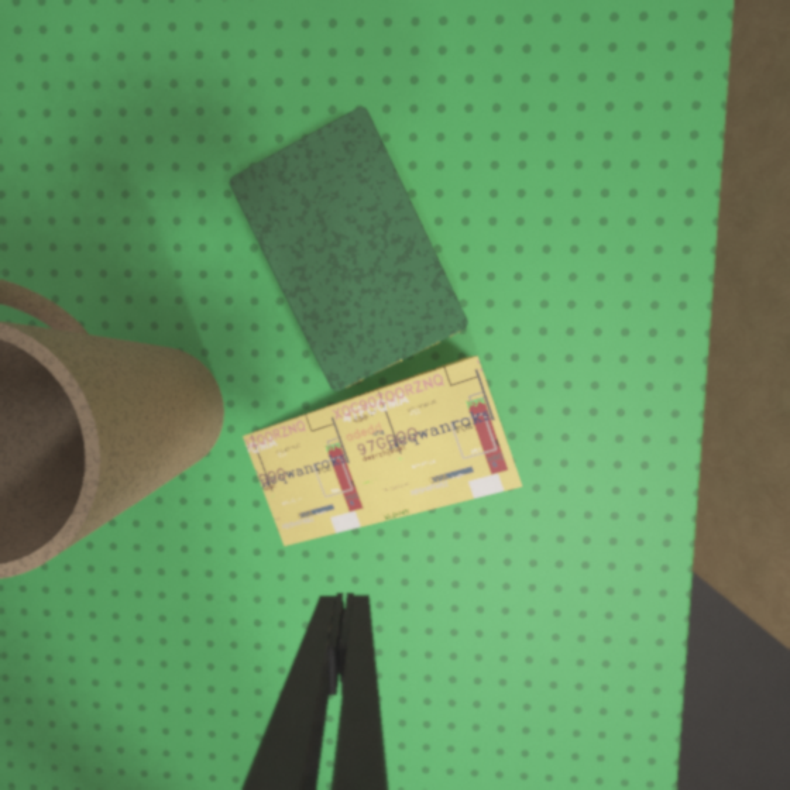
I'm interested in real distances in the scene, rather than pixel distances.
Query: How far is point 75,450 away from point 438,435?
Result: Roughly 0.168 metres
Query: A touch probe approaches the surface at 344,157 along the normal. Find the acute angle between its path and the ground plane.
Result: Roughly 90°
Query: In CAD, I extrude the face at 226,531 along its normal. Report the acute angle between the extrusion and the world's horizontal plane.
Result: Roughly 90°
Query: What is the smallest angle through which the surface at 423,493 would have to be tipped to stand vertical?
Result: Roughly 77°
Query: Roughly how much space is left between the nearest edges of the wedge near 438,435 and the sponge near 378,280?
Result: Roughly 0.006 metres
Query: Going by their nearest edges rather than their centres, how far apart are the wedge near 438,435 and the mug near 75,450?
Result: Roughly 0.012 metres
